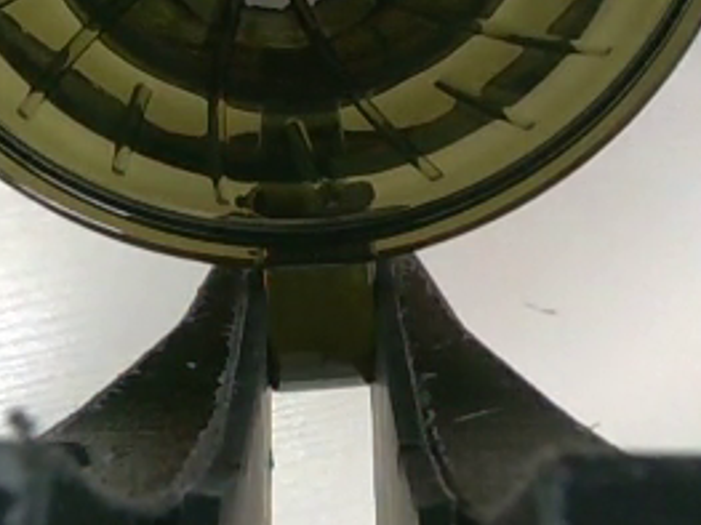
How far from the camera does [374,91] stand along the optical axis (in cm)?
14.6

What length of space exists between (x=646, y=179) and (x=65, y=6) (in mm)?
243

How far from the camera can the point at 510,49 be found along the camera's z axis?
135 mm

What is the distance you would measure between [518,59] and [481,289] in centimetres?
20.9

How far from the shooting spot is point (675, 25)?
116 millimetres

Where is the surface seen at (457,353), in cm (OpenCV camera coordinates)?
(1.0, 0.8, 10.0)

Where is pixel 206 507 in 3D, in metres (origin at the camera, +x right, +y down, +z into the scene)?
(-0.008, 0.014, 0.062)

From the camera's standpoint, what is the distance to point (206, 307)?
11.5 centimetres

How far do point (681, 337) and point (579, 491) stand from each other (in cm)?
32.7

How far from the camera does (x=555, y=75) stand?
0.125 metres

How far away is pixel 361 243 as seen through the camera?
0.391ft

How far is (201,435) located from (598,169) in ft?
0.895

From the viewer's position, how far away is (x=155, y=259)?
0.323m

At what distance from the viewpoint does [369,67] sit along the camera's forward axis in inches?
5.99

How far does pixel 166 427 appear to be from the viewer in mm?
84

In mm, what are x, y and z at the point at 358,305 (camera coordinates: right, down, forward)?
(1, 5, 124)
